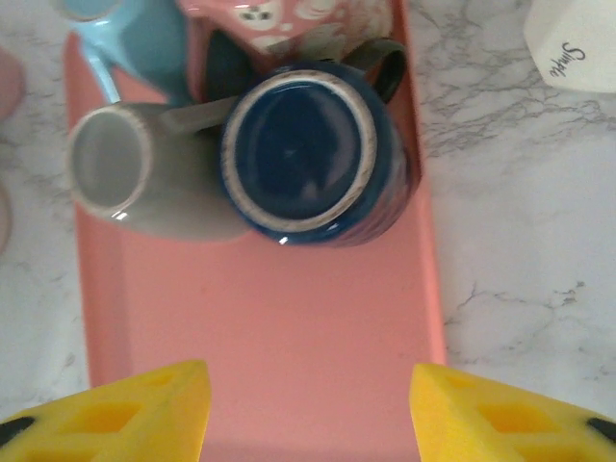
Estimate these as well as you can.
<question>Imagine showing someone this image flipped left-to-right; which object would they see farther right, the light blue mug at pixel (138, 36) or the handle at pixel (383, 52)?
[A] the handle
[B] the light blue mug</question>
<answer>B</answer>
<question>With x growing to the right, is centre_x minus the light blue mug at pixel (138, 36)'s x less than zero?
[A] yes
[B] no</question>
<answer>B</answer>
